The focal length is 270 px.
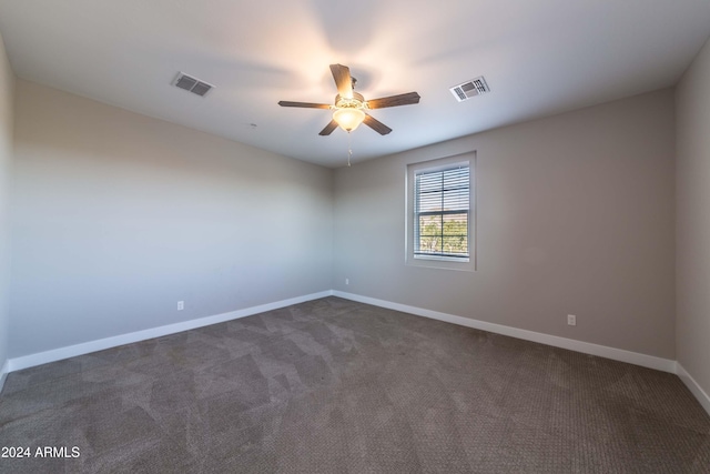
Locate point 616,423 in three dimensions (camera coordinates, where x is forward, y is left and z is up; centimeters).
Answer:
(187, -182, -130)

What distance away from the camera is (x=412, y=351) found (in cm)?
304

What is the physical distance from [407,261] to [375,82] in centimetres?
287

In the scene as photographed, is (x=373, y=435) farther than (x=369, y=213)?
No

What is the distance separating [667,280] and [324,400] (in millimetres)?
3402

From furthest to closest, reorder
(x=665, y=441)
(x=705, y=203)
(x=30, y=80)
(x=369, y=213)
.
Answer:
(x=369, y=213) > (x=30, y=80) > (x=705, y=203) > (x=665, y=441)

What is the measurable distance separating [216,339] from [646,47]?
498cm

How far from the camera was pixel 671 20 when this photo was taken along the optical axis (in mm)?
1811

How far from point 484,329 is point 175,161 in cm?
473

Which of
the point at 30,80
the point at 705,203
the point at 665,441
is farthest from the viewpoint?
the point at 30,80

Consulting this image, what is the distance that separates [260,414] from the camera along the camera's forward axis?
1965mm

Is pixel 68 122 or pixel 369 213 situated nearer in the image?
pixel 68 122

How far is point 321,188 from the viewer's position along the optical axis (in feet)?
18.1

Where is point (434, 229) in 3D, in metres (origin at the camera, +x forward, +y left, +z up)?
(4.36, -1.29, 0.13)

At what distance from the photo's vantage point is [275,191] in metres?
4.73

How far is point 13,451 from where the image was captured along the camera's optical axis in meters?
1.61

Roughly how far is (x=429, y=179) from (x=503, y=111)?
149 centimetres

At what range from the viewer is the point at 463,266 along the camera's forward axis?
3955 mm

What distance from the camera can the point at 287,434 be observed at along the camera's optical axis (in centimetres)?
176

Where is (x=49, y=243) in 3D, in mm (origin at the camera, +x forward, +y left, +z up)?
(2727, 3102, -68)

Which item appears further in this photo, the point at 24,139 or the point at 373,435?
the point at 24,139

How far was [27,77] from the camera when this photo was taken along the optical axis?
2.54 m

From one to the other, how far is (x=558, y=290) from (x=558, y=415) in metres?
1.64
